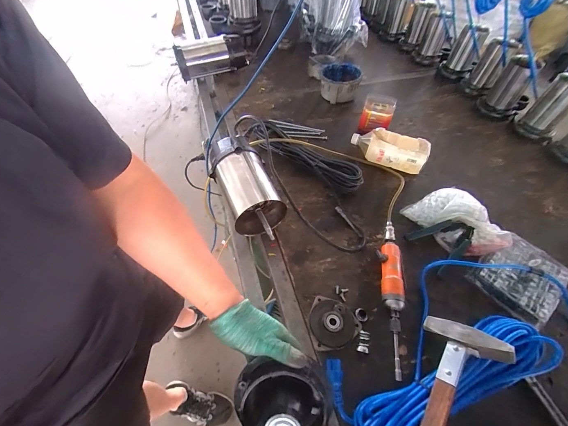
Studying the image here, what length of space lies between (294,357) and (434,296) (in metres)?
0.34

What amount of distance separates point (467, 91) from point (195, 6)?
5.342 ft

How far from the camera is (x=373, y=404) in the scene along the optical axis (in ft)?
1.36

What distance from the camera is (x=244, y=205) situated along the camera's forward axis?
56.6 centimetres

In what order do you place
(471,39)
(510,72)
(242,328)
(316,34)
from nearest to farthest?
(242,328) < (510,72) < (471,39) < (316,34)

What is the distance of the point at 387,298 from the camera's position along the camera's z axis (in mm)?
508

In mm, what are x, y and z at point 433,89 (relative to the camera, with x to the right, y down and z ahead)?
(598, -495, 1067)

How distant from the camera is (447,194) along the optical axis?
63.9 cm

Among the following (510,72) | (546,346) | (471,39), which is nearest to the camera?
(546,346)

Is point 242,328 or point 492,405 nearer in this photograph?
point 242,328

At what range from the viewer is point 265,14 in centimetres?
174.8

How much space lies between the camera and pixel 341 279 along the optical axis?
1.848 feet

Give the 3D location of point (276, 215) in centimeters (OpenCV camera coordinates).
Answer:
(-1.9, 0.7, 64.4)

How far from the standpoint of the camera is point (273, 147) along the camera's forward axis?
785 millimetres

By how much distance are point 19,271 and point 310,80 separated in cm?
110.2

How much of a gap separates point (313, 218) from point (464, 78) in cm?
93.7

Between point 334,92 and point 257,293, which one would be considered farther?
point 334,92

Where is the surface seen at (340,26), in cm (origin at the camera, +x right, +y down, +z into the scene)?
(23.8, -78.9, 112.6)

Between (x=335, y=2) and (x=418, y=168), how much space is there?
2.549 feet

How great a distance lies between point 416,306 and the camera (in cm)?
53.1

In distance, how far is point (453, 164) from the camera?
0.81 metres

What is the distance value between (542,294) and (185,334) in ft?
4.09

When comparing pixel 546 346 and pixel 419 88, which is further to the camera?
pixel 419 88
